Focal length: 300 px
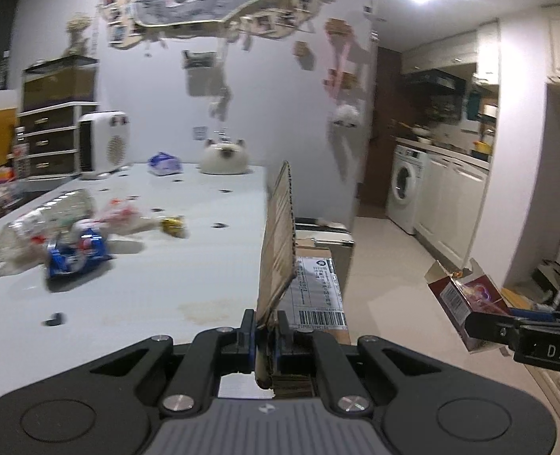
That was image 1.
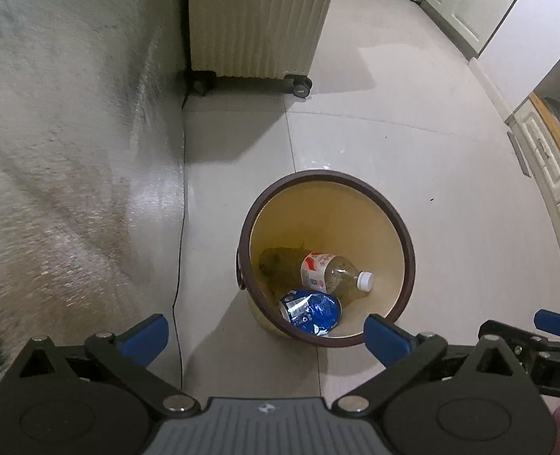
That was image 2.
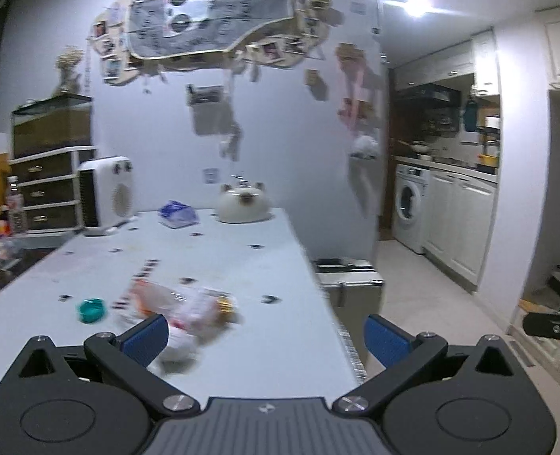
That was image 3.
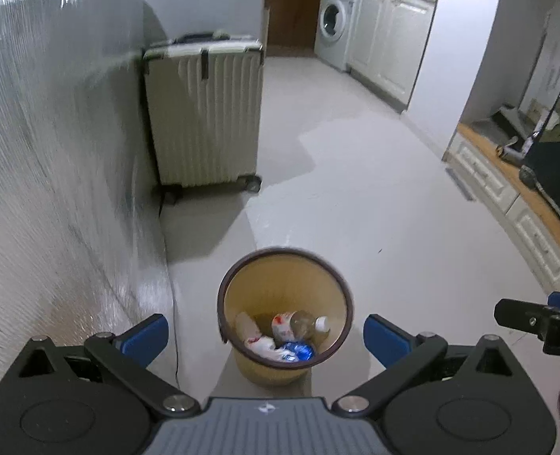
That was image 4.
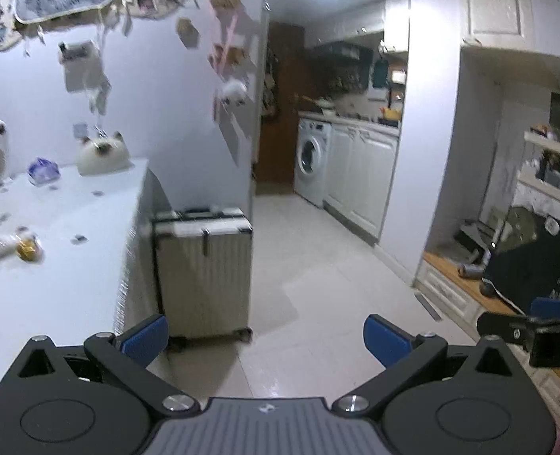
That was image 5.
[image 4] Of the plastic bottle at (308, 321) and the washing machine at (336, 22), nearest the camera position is the plastic bottle.
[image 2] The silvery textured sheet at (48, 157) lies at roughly 12.5 cm from the camera.
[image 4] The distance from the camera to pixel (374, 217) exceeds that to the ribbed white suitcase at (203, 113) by 26.4 cm.
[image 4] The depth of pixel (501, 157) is 108.9 cm.
